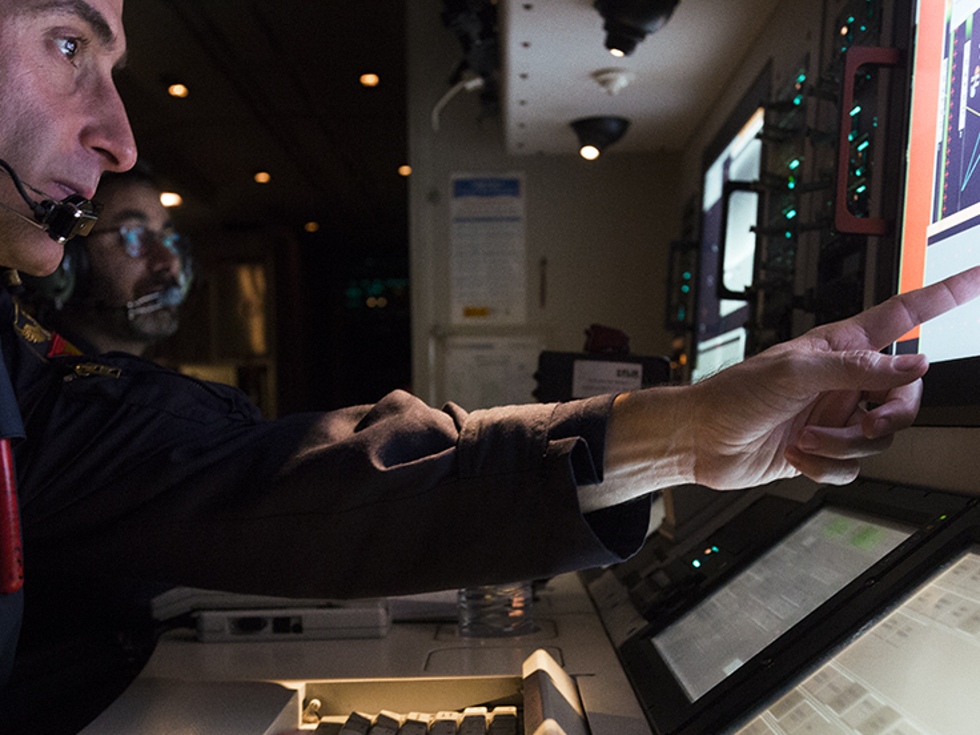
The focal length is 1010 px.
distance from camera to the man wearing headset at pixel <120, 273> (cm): 156
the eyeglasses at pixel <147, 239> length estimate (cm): 15
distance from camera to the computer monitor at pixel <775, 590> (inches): 28
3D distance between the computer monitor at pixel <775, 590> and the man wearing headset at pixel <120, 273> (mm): 1198
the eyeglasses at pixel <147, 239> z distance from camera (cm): 159
